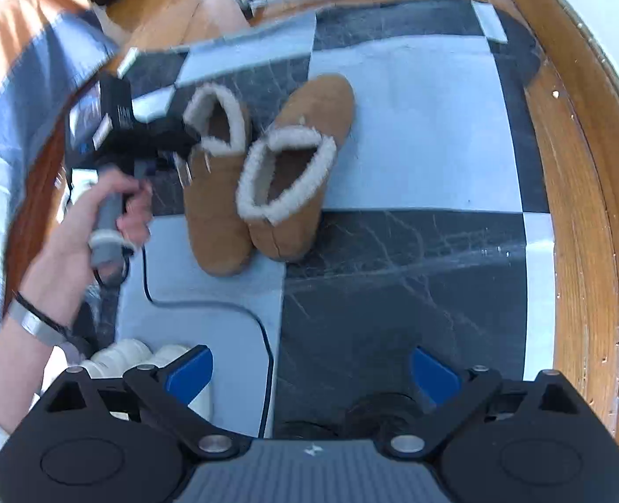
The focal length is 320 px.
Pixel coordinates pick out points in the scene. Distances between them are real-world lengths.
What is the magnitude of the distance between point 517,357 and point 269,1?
0.716 m

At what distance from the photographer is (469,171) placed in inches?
13.02

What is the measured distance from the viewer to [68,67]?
1.754 ft

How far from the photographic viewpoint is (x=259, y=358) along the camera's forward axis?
13.77 inches

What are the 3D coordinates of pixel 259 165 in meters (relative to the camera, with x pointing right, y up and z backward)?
(-0.049, 0.086, -0.317)

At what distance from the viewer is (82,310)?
1.496ft

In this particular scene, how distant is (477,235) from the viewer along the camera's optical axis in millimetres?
314

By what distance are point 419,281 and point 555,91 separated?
347 mm

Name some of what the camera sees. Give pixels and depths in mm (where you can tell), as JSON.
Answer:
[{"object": "wood floor", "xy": [582, 231], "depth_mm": 278}, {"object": "checkered floor mat", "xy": [397, 143], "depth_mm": 364}, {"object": "black cable", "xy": [222, 306]}]

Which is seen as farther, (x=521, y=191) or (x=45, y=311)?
(x=521, y=191)

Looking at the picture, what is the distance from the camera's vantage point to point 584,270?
268 mm

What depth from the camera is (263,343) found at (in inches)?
13.88

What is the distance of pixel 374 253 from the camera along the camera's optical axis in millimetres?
342

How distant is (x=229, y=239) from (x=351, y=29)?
38.1cm

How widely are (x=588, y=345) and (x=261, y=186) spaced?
390 millimetres

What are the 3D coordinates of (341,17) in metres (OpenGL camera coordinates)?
(0.052, 0.394, -0.446)

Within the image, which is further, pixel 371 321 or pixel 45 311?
pixel 371 321

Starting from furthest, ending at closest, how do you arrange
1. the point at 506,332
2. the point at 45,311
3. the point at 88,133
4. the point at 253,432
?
the point at 253,432, the point at 506,332, the point at 88,133, the point at 45,311
